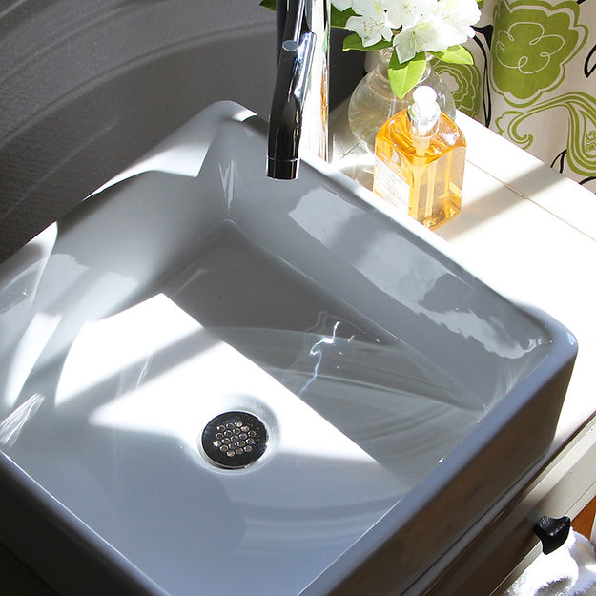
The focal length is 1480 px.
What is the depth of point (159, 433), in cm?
140.6
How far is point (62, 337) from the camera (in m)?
1.435
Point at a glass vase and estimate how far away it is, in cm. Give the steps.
Location: (385, 100)
Endpoints: (348, 115), (440, 76)
Apparent size = √((440 - 348)² + (115 - 76)²) = 100 px
True size ≈ 10.7 cm
Depth = focal length · true size / apparent size = 1480 · 10.7 / 100 = 158.4 cm
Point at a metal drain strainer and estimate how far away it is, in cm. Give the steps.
Location: (235, 440)
Endpoints: (202, 445), (267, 434)
Apparent size = √((267 - 202)² + (445 - 434)²) = 66 px
True size ≈ 6.3 cm
Depth = focal length · true size / apparent size = 1480 · 6.3 / 66 = 141.3 cm
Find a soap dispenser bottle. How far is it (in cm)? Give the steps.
Location: (421, 160)
Endpoints: (415, 90), (428, 227)
Apparent size = √((428 - 415)² + (227 - 90)²) = 138 px
True size ≈ 14.1 cm
Depth = focal length · true size / apparent size = 1480 · 14.1 / 138 = 151.2 cm
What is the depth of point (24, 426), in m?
1.381
